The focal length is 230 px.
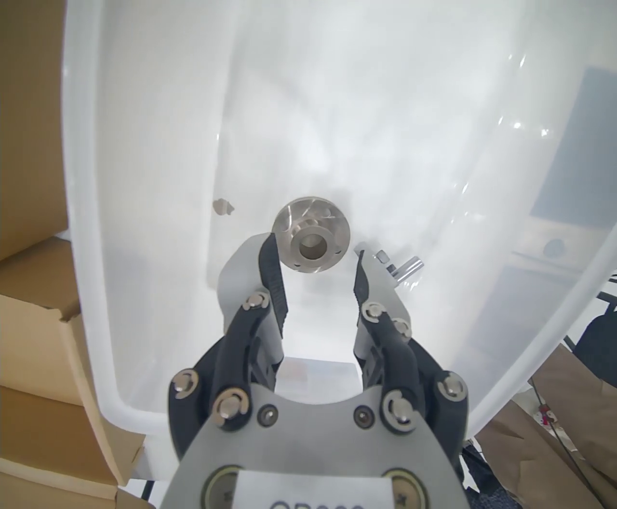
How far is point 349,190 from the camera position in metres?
0.160

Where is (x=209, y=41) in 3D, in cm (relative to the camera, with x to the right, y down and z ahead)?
(-5.0, -11.6, 11.7)

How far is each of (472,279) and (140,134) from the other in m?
0.272

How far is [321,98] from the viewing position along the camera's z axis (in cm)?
13.4

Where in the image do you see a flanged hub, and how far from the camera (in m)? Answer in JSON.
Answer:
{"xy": [311, 241], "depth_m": 0.156}

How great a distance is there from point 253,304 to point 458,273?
18.4cm

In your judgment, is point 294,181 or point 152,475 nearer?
point 294,181

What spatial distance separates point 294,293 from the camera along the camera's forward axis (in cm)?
19.2

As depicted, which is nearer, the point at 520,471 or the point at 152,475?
the point at 152,475

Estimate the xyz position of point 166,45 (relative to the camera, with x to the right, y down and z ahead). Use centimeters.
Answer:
(-7.4, -11.4, 11.6)

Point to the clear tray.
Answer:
(82, 193)

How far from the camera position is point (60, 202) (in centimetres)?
12.9

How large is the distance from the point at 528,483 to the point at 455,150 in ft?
2.860

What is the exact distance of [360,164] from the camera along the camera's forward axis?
0.153m

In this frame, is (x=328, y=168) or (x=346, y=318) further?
(x=346, y=318)

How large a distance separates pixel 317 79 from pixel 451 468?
173mm

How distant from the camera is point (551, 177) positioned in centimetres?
16.2

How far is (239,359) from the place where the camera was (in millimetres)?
73

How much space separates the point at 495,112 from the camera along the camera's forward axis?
5.61 inches
